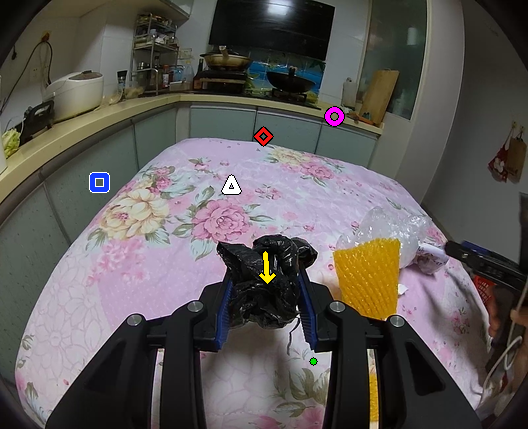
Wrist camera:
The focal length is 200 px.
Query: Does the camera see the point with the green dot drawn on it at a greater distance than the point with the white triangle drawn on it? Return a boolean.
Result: false
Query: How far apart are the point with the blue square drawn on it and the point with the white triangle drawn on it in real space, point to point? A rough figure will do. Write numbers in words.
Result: four hundred forty-six millimetres
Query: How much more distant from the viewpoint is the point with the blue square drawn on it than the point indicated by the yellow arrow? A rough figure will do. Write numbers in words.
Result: three hundred fifty-one millimetres
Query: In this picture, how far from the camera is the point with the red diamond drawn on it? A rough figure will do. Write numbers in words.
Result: one thousand fifty millimetres
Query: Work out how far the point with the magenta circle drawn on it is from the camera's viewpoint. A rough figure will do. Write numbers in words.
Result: nine hundred seventy-two millimetres
